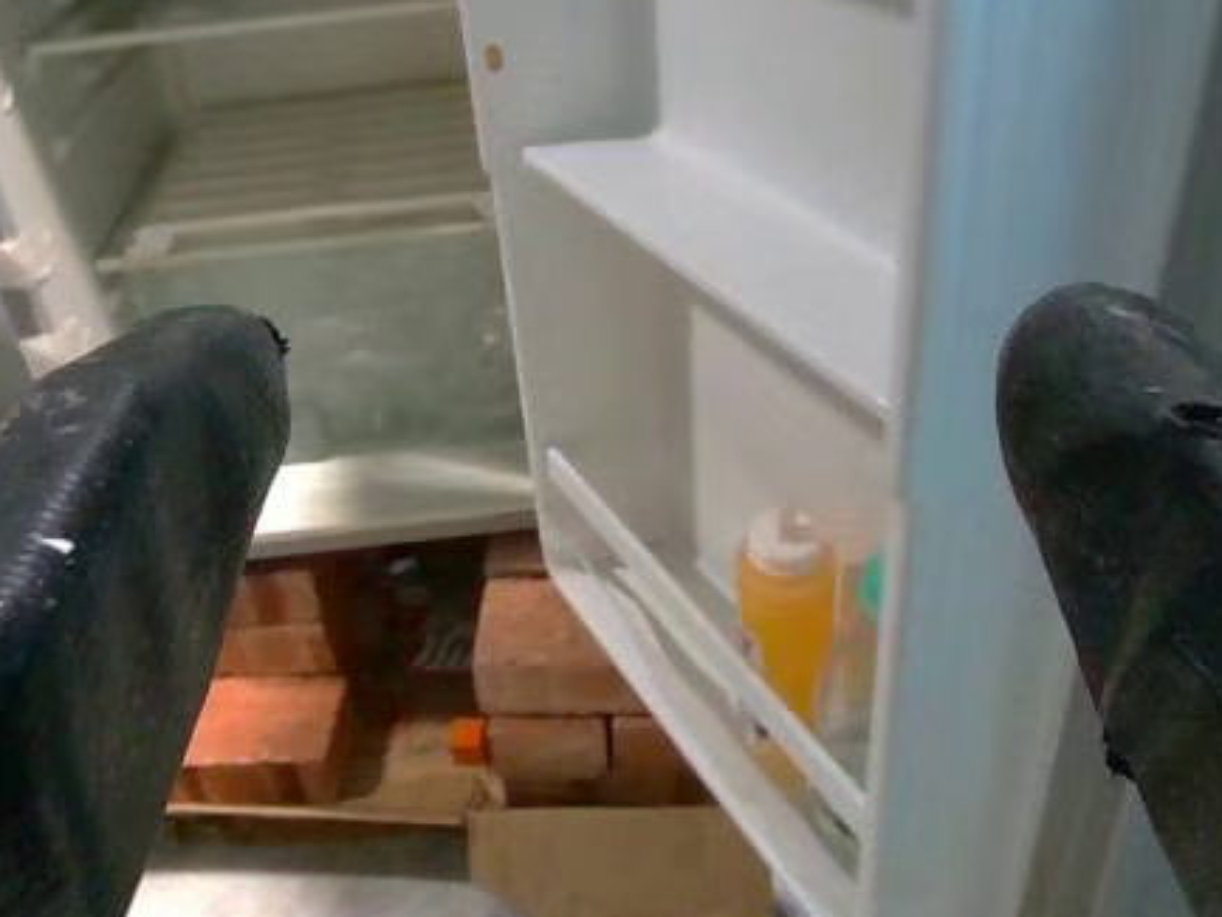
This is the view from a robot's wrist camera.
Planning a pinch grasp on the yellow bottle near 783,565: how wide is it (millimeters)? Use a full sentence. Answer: Edge to edge, the yellow bottle near 783,565 spans 47 mm.
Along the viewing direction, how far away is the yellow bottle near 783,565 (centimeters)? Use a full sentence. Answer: The depth of the yellow bottle near 783,565 is 56.9 cm.
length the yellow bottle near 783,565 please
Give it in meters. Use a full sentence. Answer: The longest visible dimension of the yellow bottle near 783,565 is 0.093 m.
